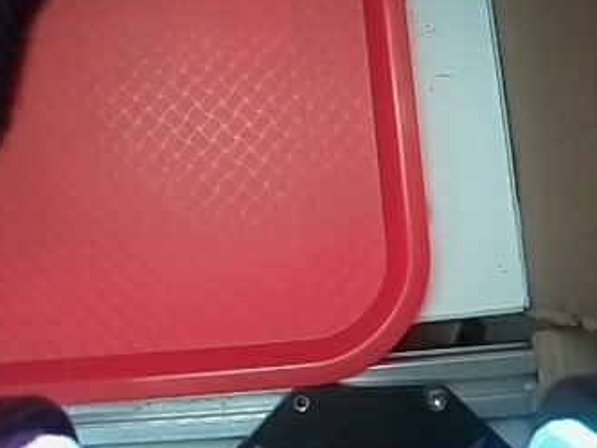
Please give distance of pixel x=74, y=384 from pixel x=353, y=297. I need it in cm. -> Approximately 14cm.
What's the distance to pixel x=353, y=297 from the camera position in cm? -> Approximately 28cm.
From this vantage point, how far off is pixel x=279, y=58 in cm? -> Approximately 29cm.
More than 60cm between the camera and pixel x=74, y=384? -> No.
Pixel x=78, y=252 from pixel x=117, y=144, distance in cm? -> Approximately 6cm.
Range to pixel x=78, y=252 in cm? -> Approximately 28cm.
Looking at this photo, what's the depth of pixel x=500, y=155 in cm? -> Approximately 29cm.
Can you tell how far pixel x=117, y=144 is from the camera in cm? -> Approximately 29cm.
